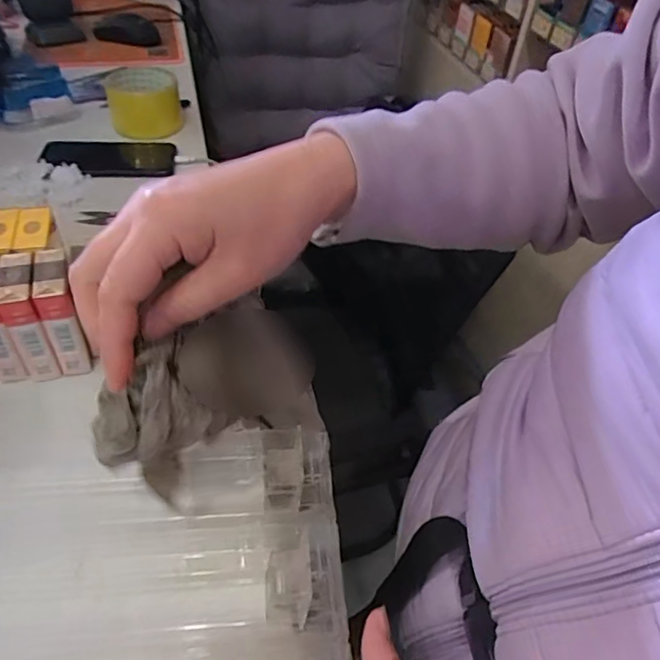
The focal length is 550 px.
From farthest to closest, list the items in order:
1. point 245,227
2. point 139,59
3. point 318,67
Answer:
point 318,67
point 139,59
point 245,227

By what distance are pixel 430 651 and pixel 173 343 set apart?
239mm

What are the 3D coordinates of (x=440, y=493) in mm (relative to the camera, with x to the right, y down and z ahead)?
(75, 110, 371)

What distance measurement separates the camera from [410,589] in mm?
355

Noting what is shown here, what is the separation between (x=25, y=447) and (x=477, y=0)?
118.2 cm

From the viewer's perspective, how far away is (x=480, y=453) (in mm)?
297

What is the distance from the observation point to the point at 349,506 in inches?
46.67

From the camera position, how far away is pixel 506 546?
0.242 meters

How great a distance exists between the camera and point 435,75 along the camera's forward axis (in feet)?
4.588

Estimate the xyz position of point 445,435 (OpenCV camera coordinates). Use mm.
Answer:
(89, 81, 420)

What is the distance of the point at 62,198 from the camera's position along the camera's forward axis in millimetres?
603

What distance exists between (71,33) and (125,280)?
0.921 metres

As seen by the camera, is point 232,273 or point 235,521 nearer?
point 232,273

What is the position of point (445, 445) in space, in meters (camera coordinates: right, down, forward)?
(0.086, 0.086, 0.410)

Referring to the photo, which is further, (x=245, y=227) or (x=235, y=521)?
(x=235, y=521)

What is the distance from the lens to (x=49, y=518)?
0.355 metres

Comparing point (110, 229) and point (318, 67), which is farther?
point (318, 67)

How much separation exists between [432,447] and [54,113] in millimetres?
613

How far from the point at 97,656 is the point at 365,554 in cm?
98.2

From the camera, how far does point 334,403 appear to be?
1.081 meters

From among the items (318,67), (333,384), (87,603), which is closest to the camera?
(87,603)

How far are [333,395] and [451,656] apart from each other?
0.770 meters

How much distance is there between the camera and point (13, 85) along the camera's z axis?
0.660 metres
